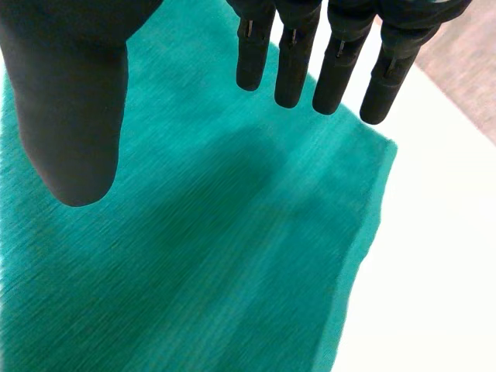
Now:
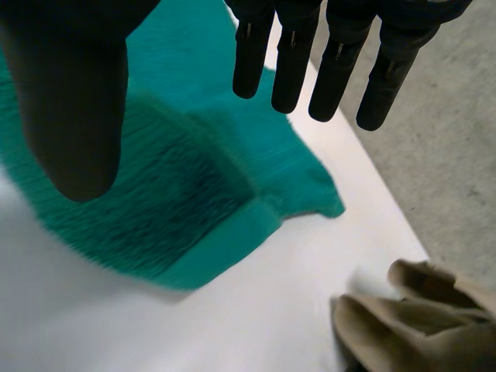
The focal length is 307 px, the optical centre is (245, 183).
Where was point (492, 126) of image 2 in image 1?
out of view
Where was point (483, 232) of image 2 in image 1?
out of view
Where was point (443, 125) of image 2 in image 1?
out of view
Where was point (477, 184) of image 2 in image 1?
out of view
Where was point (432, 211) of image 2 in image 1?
out of view
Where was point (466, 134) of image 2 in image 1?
out of view
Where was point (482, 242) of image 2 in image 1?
out of view
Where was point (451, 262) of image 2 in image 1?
out of view
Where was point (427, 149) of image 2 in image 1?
out of view
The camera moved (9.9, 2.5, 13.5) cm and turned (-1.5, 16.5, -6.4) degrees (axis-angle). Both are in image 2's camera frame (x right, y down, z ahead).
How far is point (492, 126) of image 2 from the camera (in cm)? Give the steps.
Same point in image 1: out of view, so can't triangulate
Depth ≈ 44.3 cm
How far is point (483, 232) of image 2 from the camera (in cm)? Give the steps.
Same point in image 1: out of view, so can't triangulate
Depth ≈ 47.2 cm
